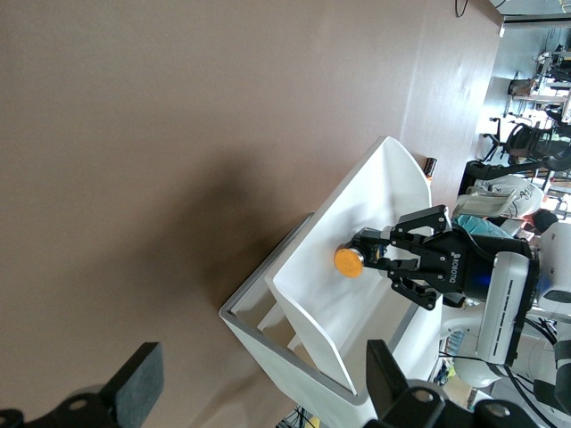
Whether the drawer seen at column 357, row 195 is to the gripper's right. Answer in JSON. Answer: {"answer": true}
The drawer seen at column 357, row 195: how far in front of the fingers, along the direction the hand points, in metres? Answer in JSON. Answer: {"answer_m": 0.276}
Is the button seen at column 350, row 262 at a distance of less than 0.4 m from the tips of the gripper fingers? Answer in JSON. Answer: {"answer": true}
